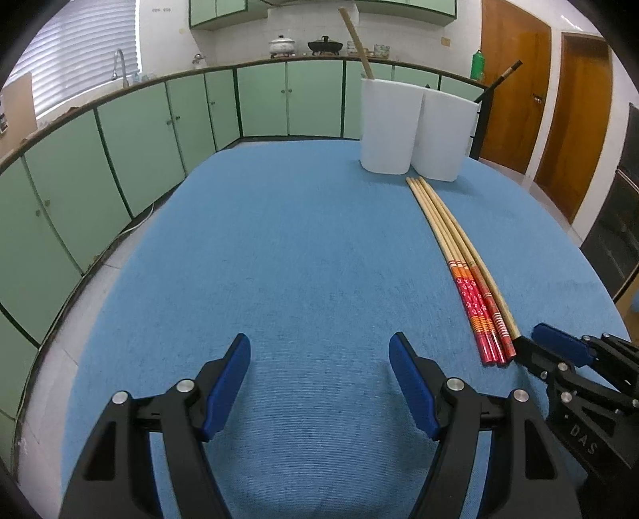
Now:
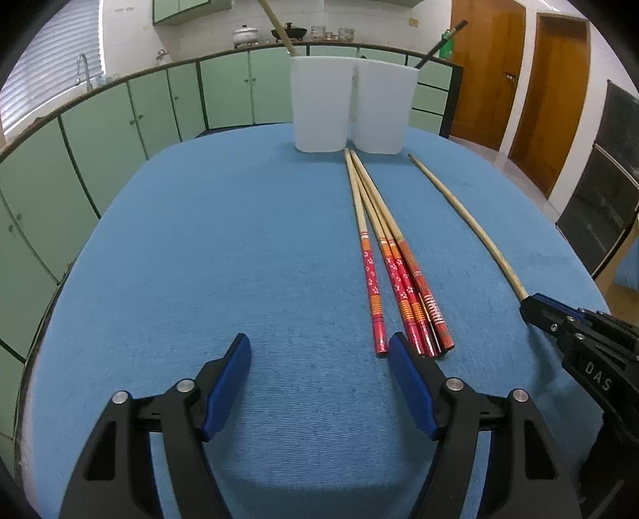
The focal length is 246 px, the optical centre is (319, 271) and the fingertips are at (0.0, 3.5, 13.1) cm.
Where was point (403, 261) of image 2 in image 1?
[476, 282]
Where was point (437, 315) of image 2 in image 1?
[504, 329]
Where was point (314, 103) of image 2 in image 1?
[386, 126]
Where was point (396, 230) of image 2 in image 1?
[470, 255]
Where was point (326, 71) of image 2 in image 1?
[398, 98]
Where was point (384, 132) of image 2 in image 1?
[445, 160]
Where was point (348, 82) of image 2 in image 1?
[416, 110]
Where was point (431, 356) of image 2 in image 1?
[498, 363]
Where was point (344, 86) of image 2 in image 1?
[412, 113]
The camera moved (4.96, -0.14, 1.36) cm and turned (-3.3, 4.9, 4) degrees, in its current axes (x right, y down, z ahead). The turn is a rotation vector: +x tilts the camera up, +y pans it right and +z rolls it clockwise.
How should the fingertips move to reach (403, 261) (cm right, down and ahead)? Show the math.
In image 1: (476, 282)
Lens distortion: too large to triangulate
Depth by eye ≈ 15.8 cm
Right of the camera ≈ 5.7 cm
Down from the camera ≈ -0.7 cm
From the fingertips = (right, down, depth) - fingertips = (5.7, -0.7, 15.8) - (0.0, 3.5, 13.1) = (5.7, -4.2, 2.7) cm
Between the fingers? no
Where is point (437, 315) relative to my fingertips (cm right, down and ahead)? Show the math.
In image 1: (504, 329)
Lens distortion: too large to triangulate
Depth by eye ≈ 12.4 cm
Right of the camera ≈ 6.6 cm
Down from the camera ≈ 2.4 cm
From the fingertips = (right, down, depth) - fingertips = (6.6, 2.4, 12.4) - (0.0, 3.5, 13.1) = (6.6, -1.1, -0.7) cm
Between the fingers? no
